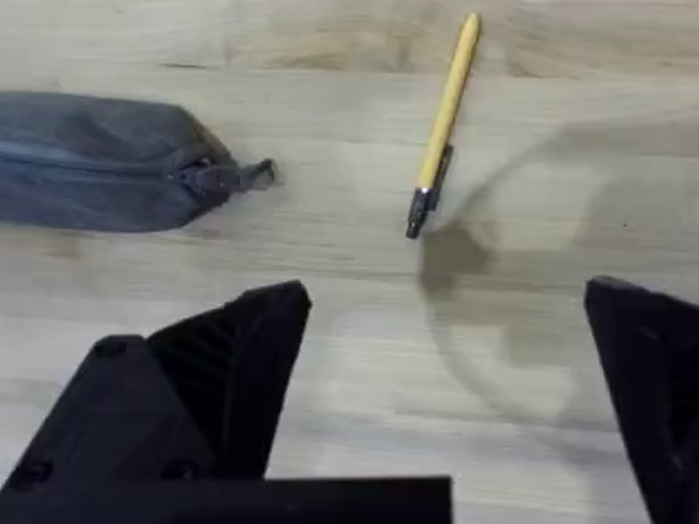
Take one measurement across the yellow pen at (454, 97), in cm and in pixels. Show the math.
Actual size ~ 14.5 cm
Endpoints: (414, 237), (478, 15)
Apparent size = sqrt((478 - 414)**2 + (237 - 15)**2) = 231 px
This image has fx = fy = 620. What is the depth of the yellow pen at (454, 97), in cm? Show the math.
Distance = focal length * actual size / apparent size = 620 * 14.5 / 231 = 38.9 cm
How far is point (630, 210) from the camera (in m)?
0.385
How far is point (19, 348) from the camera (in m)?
0.444
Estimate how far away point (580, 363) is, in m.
0.397
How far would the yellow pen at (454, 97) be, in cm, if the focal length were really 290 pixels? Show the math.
Distance = focal length * actual size / apparent size = 290 * 14.5 / 231 = 18.2 cm
